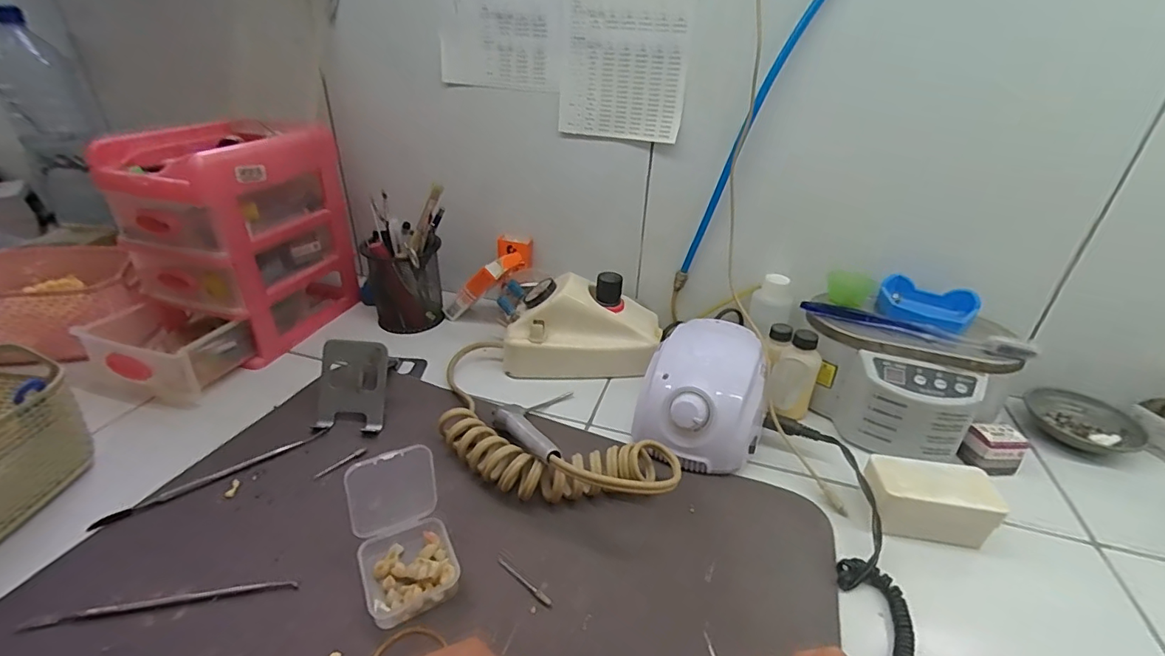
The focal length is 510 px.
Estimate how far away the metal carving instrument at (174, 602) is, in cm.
31.3
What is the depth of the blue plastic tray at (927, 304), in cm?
48.3
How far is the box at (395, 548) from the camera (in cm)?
32.4
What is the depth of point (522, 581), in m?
0.332
